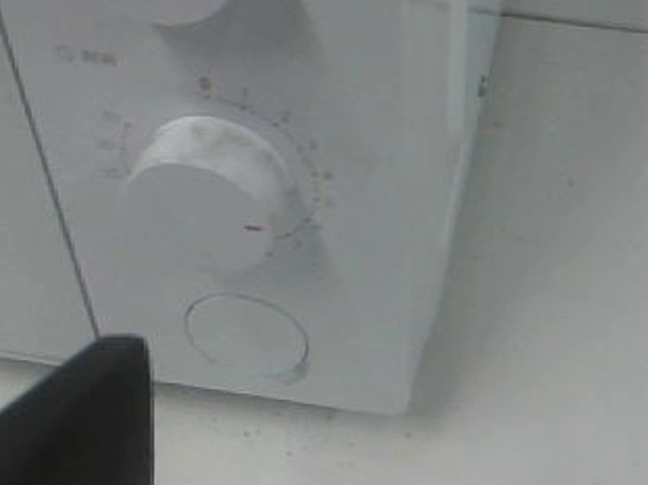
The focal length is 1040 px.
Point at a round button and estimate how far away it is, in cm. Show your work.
Pixel: (244, 332)
Opposite edges: (187, 321), (307, 348)
Size in the image = √((307 − 187)² + (348 − 321)²) = 123 px
True size ≈ 3.4 cm
Distance from the camera = focal length × true size / size in the image = 1040 × 3.4 / 123 = 28.7 cm
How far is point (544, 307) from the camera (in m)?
0.364
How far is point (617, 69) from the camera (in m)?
0.475
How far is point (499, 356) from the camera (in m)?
0.346
